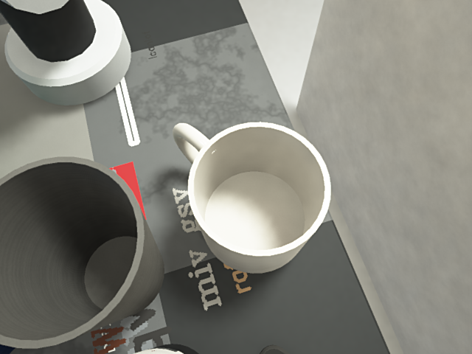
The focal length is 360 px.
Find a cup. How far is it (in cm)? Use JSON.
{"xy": [71, 252], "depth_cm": 24.1}
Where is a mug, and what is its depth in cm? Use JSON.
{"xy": [254, 192], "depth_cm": 28.1}
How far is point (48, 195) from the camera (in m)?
0.196
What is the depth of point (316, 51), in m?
0.915
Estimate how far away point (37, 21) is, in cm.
25.3
